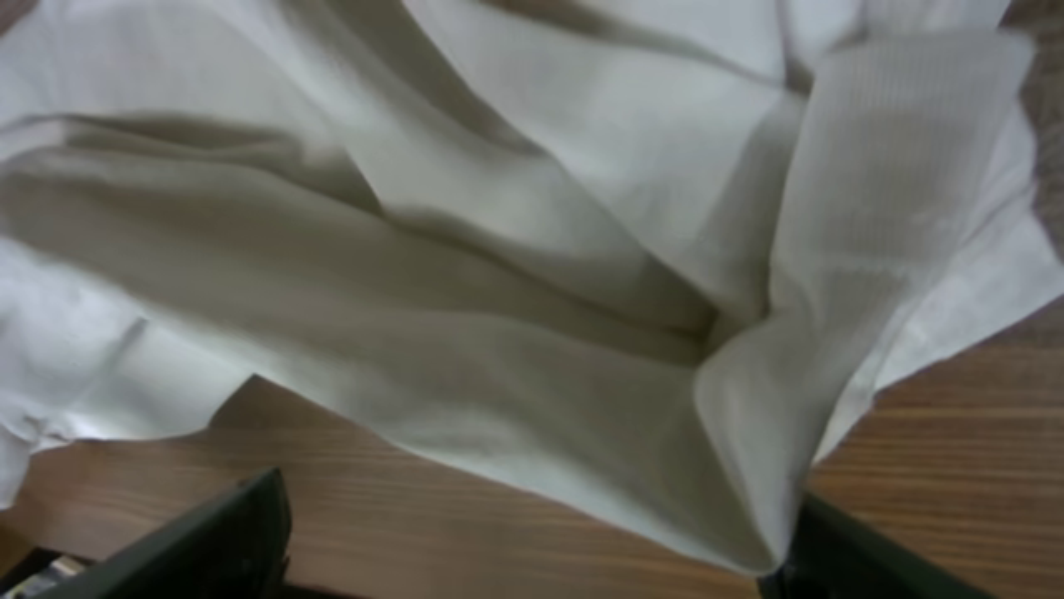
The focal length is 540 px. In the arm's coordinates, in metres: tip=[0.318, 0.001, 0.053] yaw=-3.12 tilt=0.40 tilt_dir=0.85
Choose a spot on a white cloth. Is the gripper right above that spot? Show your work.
White cloth: pixel (586, 232)
Spot straight below the gripper: (582, 315)
Offset right in the image ≈ -0.003 m
Offset up in the image ≈ 0.019 m
Image right, in the arm's axes = (cos(yaw), sin(yaw)) = (cos(-3.12), sin(-3.12)) = (-1.000, -0.022)
Image up, in the arm's axes = (-sin(yaw), cos(yaw)) = (0.022, -1.000)
Move = offset right × image right + offset up × image up = -0.003 × (-1.000, -0.022) + 0.019 × (0.022, -1.000) = (0.003, -0.019) m
Goal = tip + move = (0.318, 0.001) + (0.003, -0.019) = (0.321, -0.018) m
Distance to move = √(0.003² + (-0.019)²) = 0.019 m
Lined up (within 0.02 m)? 0.019 < 0.02, so yes
